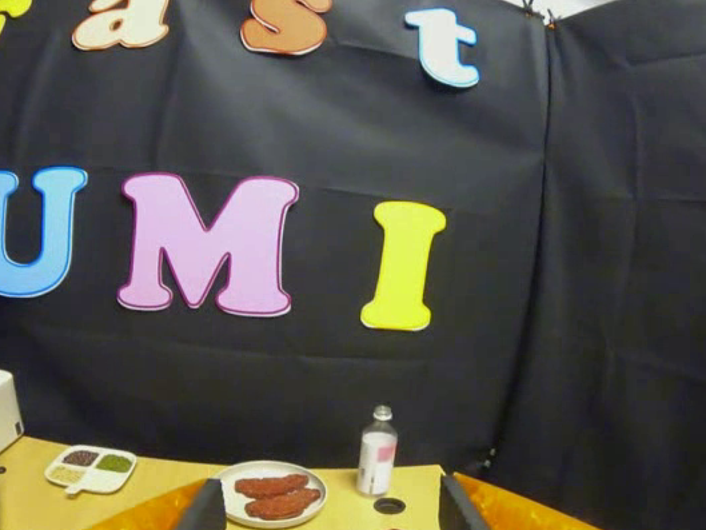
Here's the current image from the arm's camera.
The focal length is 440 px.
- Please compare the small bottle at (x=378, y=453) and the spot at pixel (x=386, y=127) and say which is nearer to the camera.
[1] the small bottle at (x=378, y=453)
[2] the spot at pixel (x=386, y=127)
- 1
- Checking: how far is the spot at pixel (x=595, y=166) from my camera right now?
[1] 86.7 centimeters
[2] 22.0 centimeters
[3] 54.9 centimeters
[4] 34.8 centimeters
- 1
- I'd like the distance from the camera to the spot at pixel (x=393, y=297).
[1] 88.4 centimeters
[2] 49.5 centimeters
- 1
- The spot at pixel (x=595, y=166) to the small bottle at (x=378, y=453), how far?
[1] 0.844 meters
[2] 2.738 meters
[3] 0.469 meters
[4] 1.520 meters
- 1
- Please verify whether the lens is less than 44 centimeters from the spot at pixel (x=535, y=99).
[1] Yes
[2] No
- 2
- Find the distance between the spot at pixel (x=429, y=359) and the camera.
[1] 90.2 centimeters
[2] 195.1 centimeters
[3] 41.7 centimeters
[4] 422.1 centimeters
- 1
